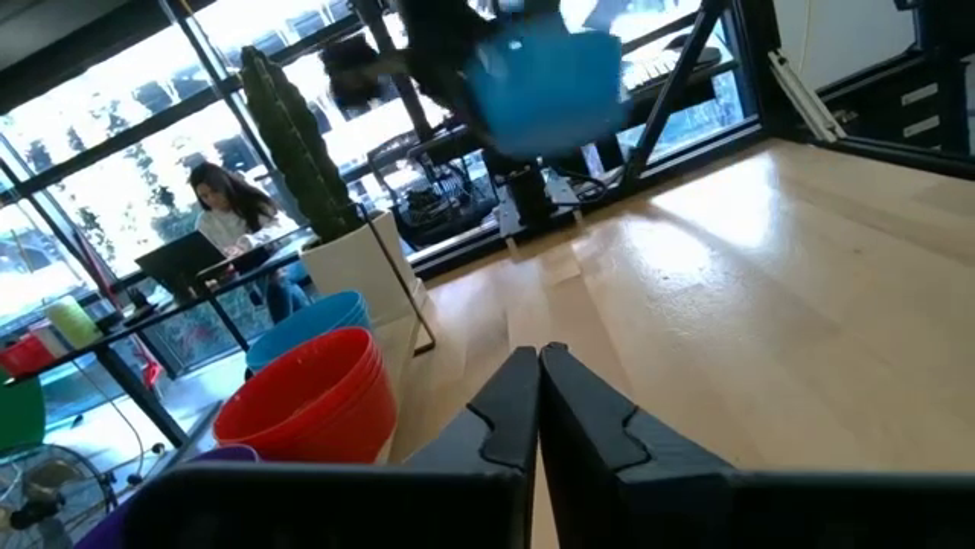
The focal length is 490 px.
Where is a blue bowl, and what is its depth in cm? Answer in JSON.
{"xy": [306, 321], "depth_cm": 51.1}
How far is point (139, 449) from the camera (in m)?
2.934
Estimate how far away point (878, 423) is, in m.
0.267
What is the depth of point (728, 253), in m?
0.490
